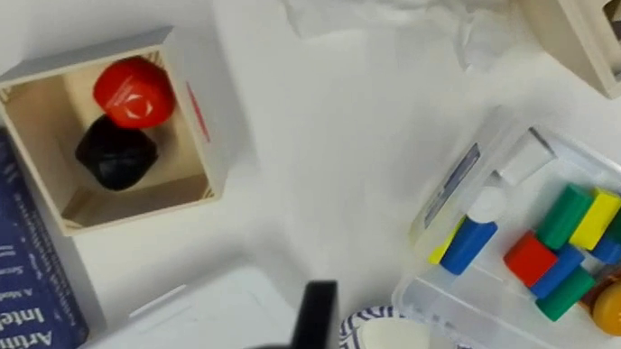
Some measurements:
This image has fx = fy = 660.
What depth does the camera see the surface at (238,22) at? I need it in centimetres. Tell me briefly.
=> About 56.8 cm.
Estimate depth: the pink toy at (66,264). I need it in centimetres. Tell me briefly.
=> I can't see the pink toy here.
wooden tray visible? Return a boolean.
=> True
